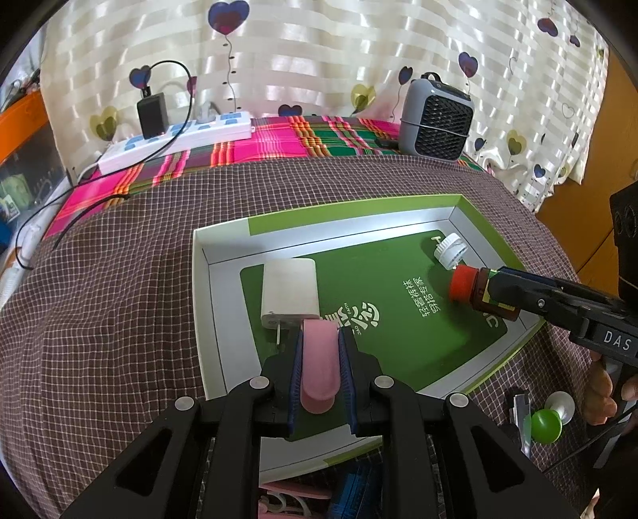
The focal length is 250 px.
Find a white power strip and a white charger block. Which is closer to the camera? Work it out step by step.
White power strip: pixel (183, 138), depth ≈ 27.5 cm
White charger block: pixel (289, 294), depth ≈ 13.7 cm
Comparison: 13.7 < 27.5
Closer to the camera: white charger block
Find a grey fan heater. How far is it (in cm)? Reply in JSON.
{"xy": [437, 120], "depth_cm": 26.6}
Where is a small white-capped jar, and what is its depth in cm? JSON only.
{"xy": [451, 250], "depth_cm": 17.3}
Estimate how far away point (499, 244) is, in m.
0.176
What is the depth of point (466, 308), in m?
0.165
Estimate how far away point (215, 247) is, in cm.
15.8
